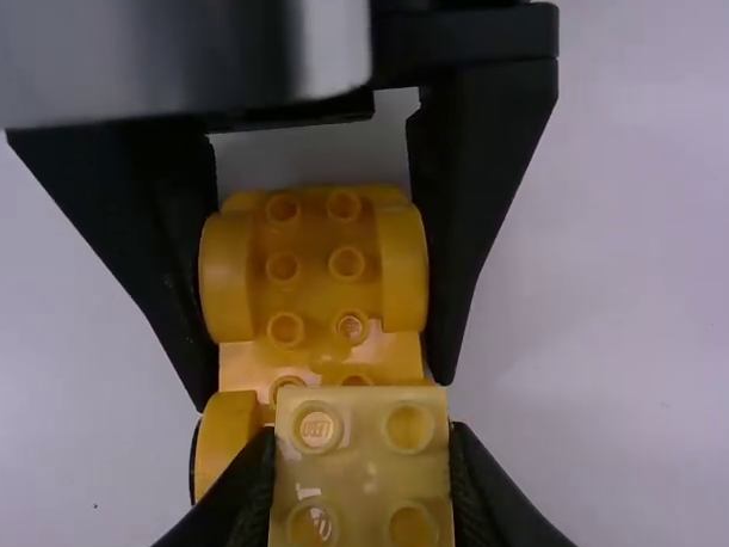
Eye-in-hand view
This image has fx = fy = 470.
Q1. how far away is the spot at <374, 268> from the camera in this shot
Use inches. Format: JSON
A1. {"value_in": 4.1}

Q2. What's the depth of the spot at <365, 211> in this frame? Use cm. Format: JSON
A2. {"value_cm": 11.1}

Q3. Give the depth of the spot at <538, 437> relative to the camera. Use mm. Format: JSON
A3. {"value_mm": 131}

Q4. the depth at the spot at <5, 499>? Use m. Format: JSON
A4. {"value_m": 0.125}

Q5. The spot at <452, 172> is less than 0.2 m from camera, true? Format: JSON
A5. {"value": true}

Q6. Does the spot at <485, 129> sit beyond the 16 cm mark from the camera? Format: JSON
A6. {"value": false}

